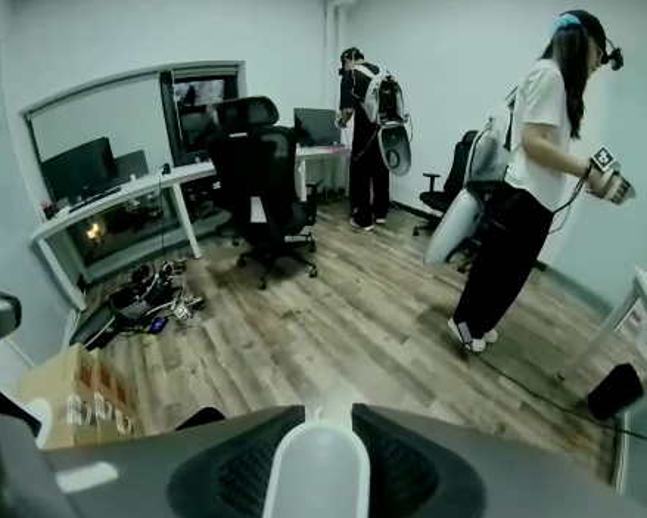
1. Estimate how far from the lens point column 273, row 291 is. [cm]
It's 153.5 centimeters away.
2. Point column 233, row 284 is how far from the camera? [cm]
The camera is 161.4 centimeters from point column 233, row 284.
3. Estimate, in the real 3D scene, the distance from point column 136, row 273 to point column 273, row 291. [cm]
Around 136.9 centimeters.
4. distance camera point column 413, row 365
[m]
It's 1.010 meters away.
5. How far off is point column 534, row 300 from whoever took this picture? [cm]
Depth: 143.4 centimeters.
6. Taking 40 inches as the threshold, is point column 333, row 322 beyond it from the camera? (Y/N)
Y
